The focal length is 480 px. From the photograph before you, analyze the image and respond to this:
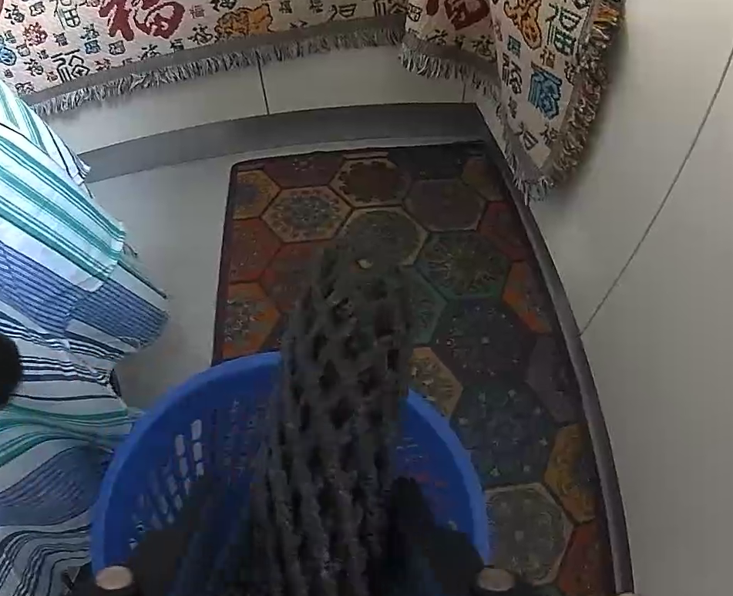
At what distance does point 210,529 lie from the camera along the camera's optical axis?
9.0 centimetres

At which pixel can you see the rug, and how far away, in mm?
(505,292), 673 mm

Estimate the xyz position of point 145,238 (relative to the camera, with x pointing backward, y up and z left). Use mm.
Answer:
(-736, 109, 369)

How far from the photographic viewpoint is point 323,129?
0.805 metres

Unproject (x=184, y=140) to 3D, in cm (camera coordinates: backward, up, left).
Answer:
(-77.6, 29.3, 31.6)

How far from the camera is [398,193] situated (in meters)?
0.783

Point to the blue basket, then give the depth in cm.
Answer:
(127, 485), 28.0 cm

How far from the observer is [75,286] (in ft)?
1.120

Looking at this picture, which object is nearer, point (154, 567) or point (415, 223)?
point (154, 567)

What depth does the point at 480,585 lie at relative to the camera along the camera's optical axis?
7.1 cm

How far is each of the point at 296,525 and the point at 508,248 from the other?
683 mm

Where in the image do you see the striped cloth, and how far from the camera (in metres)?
[16,264], 0.263 metres

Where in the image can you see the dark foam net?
(343,385)

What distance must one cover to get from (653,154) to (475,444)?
0.386m

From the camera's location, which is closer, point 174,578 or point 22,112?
point 174,578

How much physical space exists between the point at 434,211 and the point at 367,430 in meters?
0.692

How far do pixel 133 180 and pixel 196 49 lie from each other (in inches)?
13.16

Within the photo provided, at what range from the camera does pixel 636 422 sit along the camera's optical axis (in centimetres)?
39.3

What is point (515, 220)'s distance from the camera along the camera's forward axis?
753mm

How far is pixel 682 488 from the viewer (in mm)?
310

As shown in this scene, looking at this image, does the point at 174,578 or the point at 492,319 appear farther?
the point at 492,319
